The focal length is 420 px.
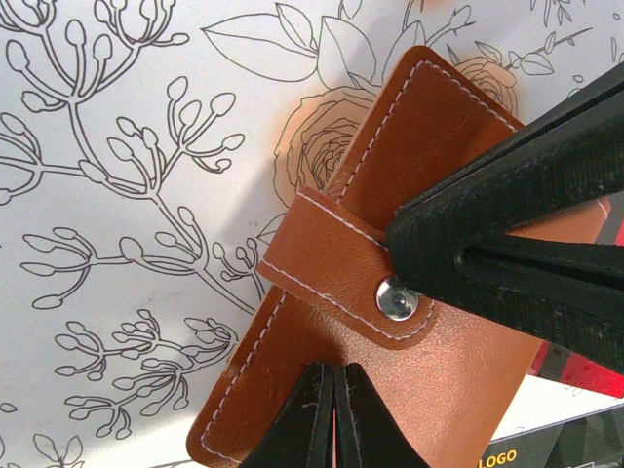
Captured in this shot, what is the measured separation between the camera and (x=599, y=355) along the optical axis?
0.070m

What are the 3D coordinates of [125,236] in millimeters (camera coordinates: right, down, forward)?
(-40, 1, 92)

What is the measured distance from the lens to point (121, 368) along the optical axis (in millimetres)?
97

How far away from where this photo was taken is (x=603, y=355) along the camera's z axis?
2.72 inches

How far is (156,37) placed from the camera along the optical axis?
88mm

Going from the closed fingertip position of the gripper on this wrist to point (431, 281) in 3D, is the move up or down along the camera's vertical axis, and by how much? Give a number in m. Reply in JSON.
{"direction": "up", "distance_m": 0.025}

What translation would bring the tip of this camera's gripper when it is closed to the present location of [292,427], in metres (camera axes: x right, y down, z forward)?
(-0.008, -0.005, -0.030)

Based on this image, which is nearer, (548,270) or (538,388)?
(548,270)

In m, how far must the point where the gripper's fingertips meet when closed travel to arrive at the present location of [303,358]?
0.010

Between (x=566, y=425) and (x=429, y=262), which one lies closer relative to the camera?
(x=429, y=262)

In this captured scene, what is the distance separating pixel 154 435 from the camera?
0.332 feet

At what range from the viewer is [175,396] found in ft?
0.332

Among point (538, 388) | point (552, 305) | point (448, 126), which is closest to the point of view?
point (552, 305)

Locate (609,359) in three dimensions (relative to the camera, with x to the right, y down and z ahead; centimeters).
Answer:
(5.0, 2.1, 6.9)

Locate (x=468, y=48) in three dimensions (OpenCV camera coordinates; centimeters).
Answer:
(4.1, -4.9, 10.9)

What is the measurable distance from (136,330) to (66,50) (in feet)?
0.195

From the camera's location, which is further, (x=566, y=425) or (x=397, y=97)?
(x=566, y=425)

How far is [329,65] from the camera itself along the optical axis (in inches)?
3.91

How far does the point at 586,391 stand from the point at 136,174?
160mm

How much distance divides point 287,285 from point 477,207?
40mm

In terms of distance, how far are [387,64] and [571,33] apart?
0.200 ft

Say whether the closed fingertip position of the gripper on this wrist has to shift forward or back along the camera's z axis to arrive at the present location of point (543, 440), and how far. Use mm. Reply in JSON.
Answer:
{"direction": "forward", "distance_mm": 46}

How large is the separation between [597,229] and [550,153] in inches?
2.71

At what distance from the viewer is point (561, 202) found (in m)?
0.063

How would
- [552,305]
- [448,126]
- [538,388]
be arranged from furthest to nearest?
[538,388]
[448,126]
[552,305]

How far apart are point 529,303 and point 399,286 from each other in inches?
1.03

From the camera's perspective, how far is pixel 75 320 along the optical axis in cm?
9.2
